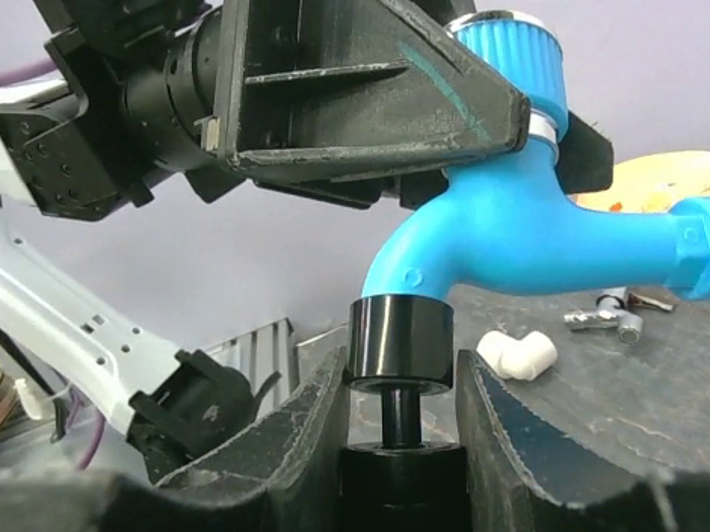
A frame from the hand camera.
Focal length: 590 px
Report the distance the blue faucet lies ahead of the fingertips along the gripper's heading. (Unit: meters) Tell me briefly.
0.015 meters in the pointing direction.
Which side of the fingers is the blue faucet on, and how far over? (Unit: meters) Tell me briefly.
From here, 0.022 meters right.
